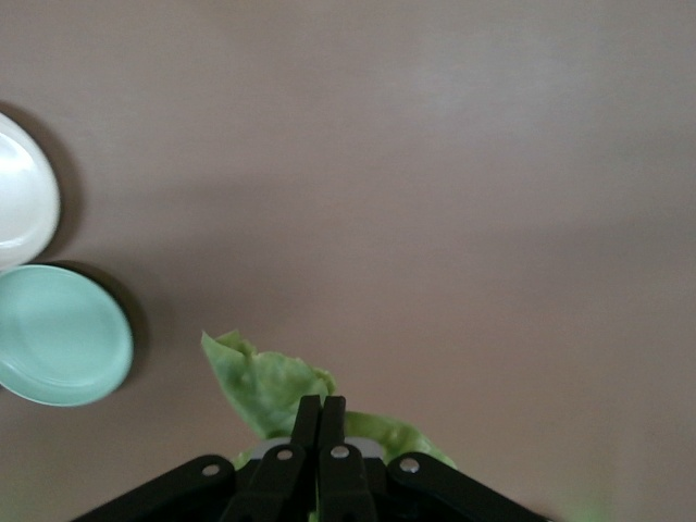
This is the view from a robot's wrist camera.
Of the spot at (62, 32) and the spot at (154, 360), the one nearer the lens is the spot at (62, 32).
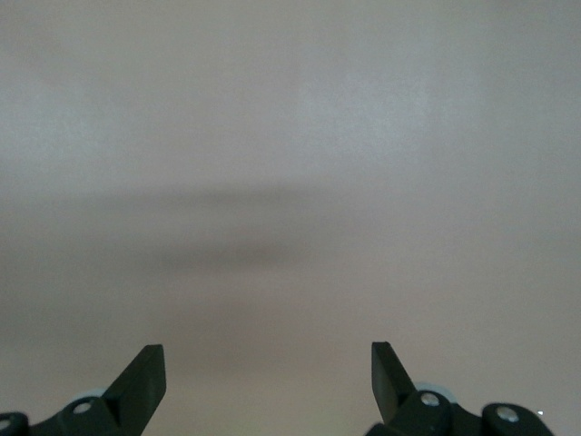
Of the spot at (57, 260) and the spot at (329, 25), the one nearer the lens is the spot at (329, 25).
